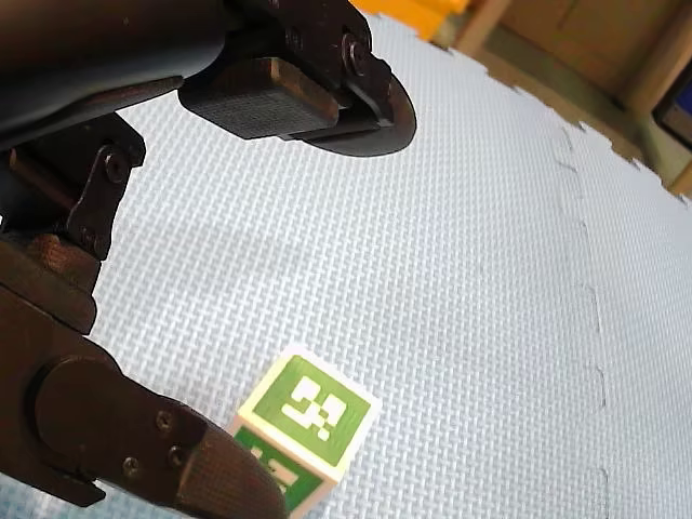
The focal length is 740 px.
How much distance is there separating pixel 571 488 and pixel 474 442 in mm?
50

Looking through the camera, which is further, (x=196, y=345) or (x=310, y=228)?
(x=310, y=228)

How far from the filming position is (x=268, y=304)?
26.6cm

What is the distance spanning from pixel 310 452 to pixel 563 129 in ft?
1.196

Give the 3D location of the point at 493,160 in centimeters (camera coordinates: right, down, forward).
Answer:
(10.8, -7.6, 39.5)

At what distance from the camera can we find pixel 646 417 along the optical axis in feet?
1.017

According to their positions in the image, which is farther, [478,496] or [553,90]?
[553,90]

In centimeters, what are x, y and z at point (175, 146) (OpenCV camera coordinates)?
(-5.3, -6.3, 30.1)

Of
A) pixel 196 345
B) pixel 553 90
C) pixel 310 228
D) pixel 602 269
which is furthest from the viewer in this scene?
pixel 553 90

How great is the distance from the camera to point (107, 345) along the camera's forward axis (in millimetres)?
229

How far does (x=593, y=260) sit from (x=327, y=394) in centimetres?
23.4

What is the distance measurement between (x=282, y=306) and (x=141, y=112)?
11.2cm

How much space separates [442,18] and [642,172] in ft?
4.243

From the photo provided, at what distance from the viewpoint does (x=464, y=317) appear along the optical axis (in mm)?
303

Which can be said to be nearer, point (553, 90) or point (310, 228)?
point (310, 228)

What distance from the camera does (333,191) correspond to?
321 millimetres

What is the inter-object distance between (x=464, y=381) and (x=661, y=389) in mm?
132

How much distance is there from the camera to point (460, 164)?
1.238 ft

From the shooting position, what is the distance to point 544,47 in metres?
2.465

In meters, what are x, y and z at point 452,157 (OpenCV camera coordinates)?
(0.081, -0.074, 0.379)

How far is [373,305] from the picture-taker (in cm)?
28.6

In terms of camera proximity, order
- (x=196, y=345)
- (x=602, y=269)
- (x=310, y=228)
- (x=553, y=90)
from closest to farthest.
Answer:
(x=196, y=345)
(x=310, y=228)
(x=602, y=269)
(x=553, y=90)

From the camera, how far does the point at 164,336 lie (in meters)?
0.239
